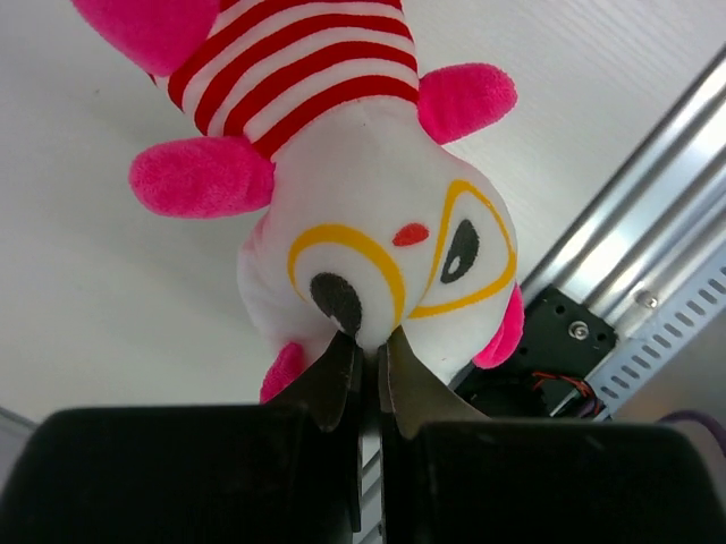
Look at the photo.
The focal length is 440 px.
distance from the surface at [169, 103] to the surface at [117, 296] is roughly 14.3cm
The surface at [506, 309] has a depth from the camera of 18.1cm.
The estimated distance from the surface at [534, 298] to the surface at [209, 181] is 25.8cm.
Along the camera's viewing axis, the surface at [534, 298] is 32.0cm out.
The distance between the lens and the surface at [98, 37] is 25.9cm.
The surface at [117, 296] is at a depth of 31.8cm.
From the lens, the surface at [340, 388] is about 8.7cm away.
